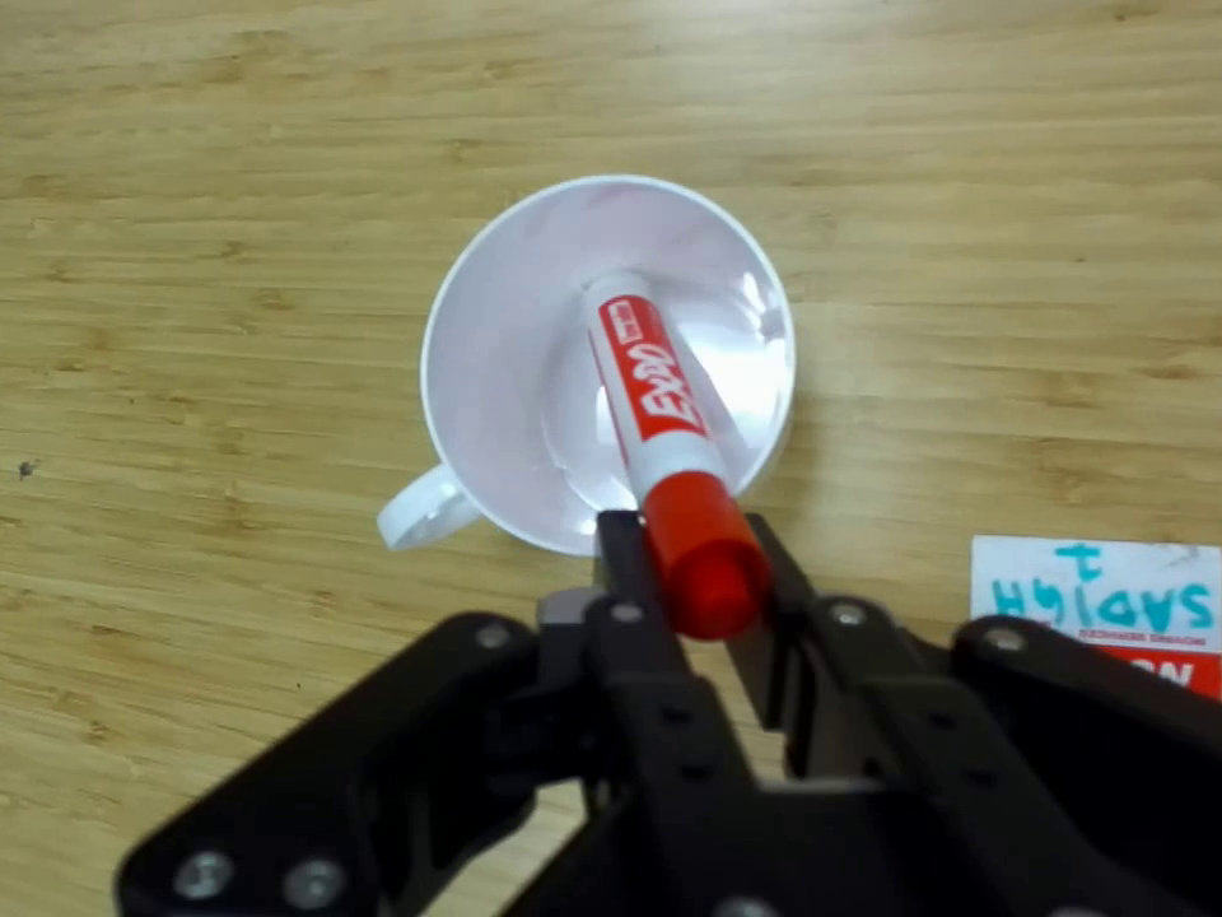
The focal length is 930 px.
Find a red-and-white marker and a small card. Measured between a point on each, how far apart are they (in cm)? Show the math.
Red-and-white marker: at (653, 387), depth ≈ 18.6 cm
Small card: at (1099, 594), depth ≈ 22.4 cm
Offset in the image plane ≈ 12.2 cm
Depth offset = 22.4 − 18.6 = 3.8 cm
Straight-line distance = √(offset in the image plane² + depth offset²) = √(12.2² + 3.8²) = 12.8 cm
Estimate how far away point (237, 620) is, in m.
0.303
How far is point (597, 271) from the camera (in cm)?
20.8
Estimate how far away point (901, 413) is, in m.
0.241
